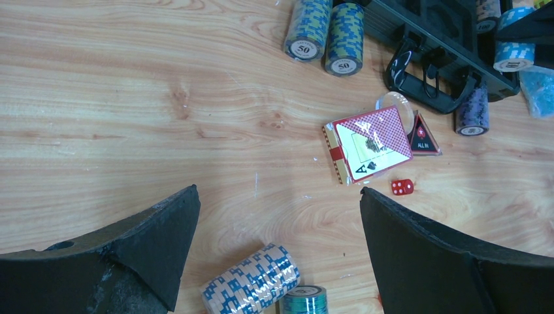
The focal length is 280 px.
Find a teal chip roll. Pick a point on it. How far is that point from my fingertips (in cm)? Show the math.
Where the fingertips would meet: pixel (279, 193), depth ≈ 14.9 cm
Teal chip roll: pixel (308, 27), depth ≈ 27.0 cm
Ahead = object depth − fingertip depth = 27.0 − 14.9 = 12.1 cm
Right of the fingertips ≈ 2.7 cm
Down from the fingertips ≈ -14.4 cm
Straight-line distance = √(ahead² + right² + down²) = √(12.1² + 2.7² + (-14.4)²) = 19.0 cm
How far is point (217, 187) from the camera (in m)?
0.24
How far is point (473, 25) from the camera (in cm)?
38.5
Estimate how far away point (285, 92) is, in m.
0.29
